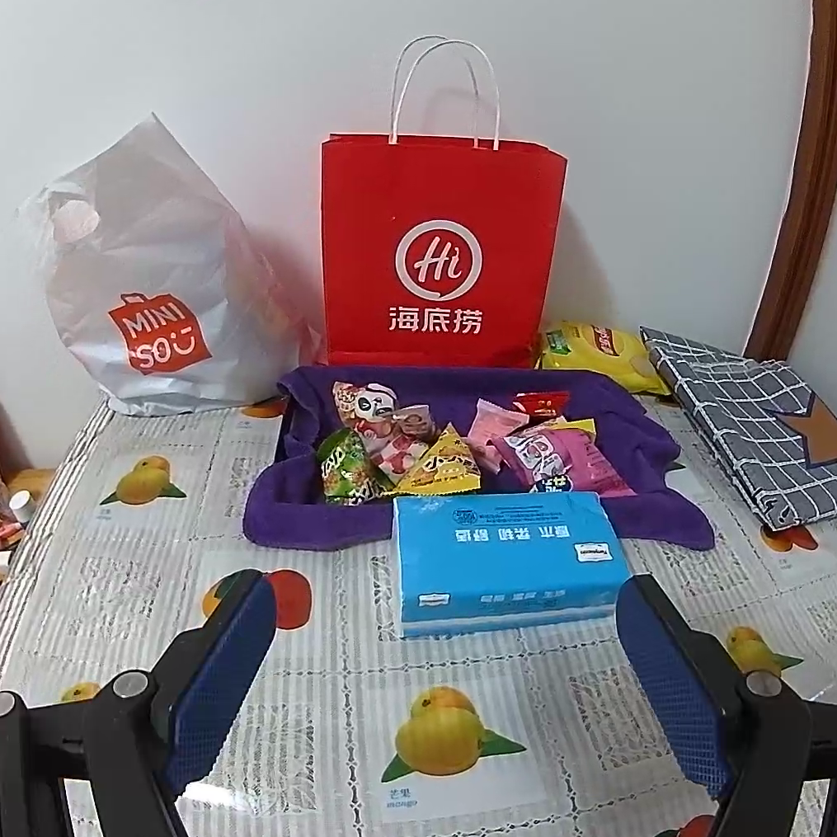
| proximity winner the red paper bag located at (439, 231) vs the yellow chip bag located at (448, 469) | the yellow chip bag |
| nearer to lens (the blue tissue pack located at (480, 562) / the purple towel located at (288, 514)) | the blue tissue pack |
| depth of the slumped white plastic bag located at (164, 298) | 15.6 in |
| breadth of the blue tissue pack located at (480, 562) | 3.6 in |
